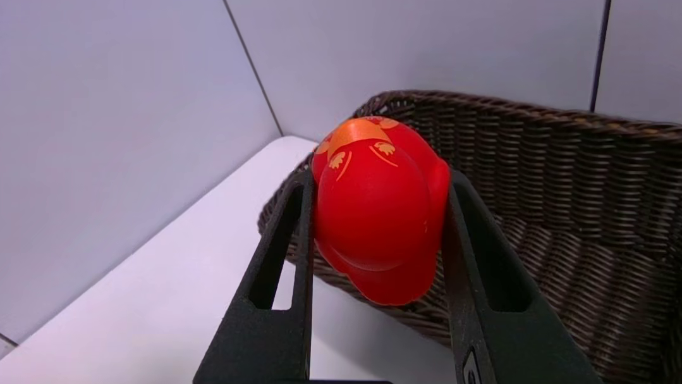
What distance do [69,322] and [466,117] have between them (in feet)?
1.453

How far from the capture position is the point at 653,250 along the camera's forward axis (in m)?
0.291

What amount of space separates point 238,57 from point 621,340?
0.488m

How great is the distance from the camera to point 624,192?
28.9 centimetres

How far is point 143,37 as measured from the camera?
435 millimetres

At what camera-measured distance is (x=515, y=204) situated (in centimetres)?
35.5

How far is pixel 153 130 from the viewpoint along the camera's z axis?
47.1 cm

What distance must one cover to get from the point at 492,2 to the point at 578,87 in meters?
0.085

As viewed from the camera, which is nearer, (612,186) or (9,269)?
(612,186)

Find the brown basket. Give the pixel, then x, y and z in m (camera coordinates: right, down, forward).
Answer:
(593, 223), at (0.195, 0.024, 0.316)

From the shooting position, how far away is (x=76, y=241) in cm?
43.9

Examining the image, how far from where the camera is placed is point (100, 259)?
0.463 meters

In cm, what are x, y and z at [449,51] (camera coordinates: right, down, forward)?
(8.8, -11.5, 33.9)

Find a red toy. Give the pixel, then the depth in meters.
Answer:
[377, 210], 0.092 meters

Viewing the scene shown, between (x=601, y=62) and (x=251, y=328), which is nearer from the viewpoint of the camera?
(x=251, y=328)

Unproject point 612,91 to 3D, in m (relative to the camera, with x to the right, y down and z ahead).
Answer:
(0.181, -0.067, 0.275)

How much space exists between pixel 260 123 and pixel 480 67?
0.335 metres

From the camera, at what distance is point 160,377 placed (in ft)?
1.126
